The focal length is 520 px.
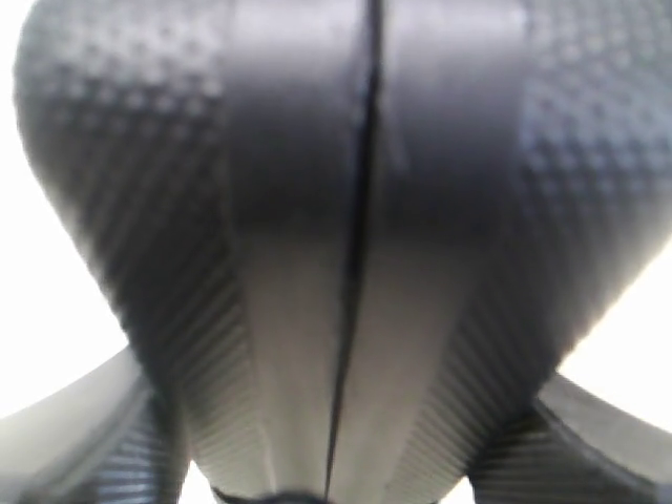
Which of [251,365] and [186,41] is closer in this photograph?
[186,41]

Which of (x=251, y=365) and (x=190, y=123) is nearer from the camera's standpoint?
(x=190, y=123)

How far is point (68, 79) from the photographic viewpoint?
48 mm

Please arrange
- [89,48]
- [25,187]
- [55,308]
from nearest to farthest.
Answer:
[89,48]
[55,308]
[25,187]

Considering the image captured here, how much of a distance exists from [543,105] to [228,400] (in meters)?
0.057

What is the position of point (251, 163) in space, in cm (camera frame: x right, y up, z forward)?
(-0.8, 0.6, 4.9)

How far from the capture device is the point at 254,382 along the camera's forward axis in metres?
0.073

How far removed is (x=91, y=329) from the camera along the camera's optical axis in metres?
0.300

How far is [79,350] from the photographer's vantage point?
291mm

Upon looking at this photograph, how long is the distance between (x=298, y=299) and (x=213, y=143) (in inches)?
0.83

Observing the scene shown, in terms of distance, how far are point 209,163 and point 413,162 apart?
0.77 inches

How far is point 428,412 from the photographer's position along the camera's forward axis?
2.93 inches

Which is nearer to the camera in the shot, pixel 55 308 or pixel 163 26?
pixel 163 26

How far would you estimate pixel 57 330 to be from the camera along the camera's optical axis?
11.87 inches

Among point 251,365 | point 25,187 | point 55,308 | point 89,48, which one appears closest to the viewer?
point 89,48

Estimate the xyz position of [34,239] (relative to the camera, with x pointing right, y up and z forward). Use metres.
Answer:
(-0.203, -0.008, 0.354)

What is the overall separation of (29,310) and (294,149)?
1.067 ft

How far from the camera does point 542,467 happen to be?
0.077 m

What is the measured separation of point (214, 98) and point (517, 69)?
0.093 feet

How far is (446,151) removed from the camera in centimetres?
4.9

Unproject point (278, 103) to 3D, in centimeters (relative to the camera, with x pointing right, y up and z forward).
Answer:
(-0.5, 1.2, 4.8)

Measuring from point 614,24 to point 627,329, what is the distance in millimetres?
240

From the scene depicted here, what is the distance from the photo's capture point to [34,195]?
385mm
